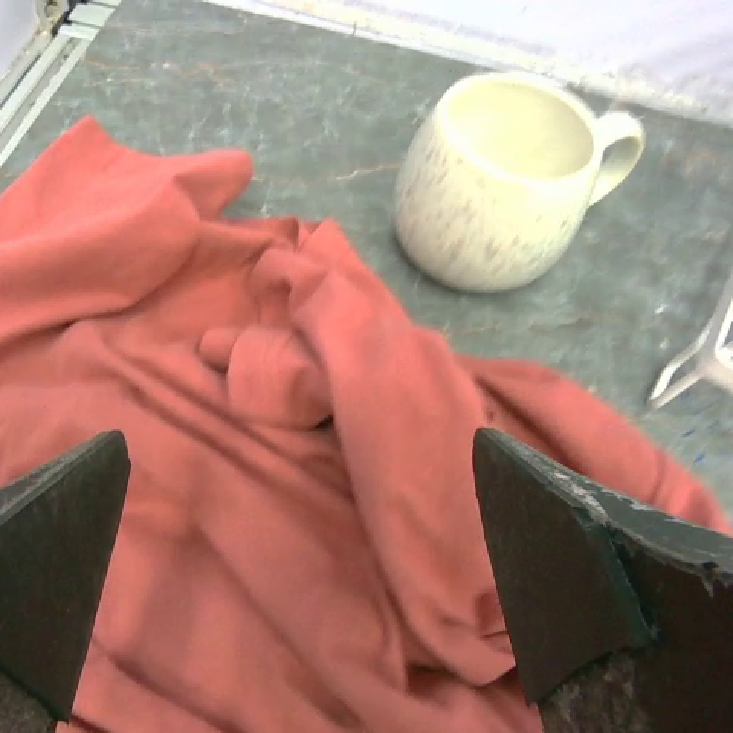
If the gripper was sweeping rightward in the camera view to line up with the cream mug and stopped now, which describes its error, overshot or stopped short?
stopped short
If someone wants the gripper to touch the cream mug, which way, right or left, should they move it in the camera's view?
right
